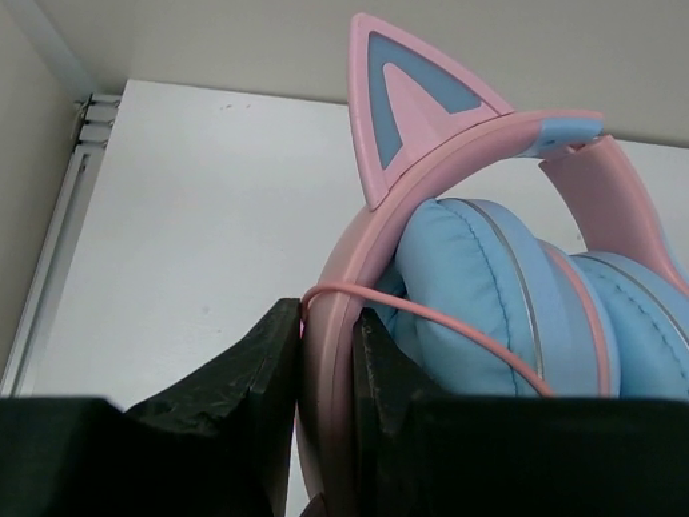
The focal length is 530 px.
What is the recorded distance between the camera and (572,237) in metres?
0.62

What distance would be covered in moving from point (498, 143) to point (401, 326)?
0.06m

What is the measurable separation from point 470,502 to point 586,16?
57.8cm

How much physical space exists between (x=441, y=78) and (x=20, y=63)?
0.57m

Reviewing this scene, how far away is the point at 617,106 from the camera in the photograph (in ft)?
2.03

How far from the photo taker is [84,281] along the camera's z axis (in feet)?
1.85

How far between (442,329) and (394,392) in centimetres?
3.2

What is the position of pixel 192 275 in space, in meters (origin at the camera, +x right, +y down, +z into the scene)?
(-0.165, 0.019, 0.574)

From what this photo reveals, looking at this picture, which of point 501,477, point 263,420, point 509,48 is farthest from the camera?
point 509,48

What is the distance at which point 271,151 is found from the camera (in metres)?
0.63

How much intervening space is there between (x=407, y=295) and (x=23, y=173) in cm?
58.4

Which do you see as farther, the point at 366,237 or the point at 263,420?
the point at 366,237

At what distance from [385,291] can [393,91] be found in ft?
0.17

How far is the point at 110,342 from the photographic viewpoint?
1.782 feet

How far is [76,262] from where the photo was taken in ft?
1.87

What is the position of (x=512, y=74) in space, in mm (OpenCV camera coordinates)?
(189, -208, 586)

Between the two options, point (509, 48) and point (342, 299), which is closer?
point (342, 299)

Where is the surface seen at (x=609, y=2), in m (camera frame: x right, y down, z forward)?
(0.247, -0.239, 0.481)

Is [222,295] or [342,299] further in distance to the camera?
[222,295]

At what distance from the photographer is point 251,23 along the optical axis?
0.56 meters

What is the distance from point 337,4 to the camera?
0.52 m

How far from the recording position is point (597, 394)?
0.12 metres

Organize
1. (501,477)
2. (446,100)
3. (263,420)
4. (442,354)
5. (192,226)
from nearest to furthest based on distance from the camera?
(501,477)
(263,420)
(442,354)
(446,100)
(192,226)
